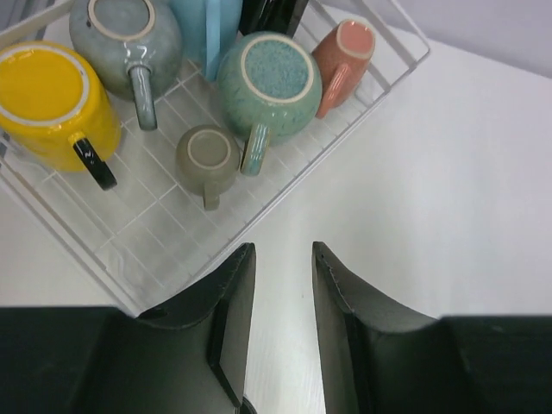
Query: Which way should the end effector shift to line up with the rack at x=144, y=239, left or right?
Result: left
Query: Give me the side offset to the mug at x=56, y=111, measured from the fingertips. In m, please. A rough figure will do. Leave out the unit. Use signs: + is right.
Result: -0.17
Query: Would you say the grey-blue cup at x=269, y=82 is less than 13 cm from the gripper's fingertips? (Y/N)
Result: N
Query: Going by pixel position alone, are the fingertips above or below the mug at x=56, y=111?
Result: below
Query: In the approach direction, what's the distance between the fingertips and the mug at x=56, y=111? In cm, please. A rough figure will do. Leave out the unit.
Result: 14
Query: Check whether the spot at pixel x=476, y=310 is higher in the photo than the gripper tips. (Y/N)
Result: N
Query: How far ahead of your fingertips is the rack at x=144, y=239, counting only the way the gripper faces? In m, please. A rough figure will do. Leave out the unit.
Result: 0.13
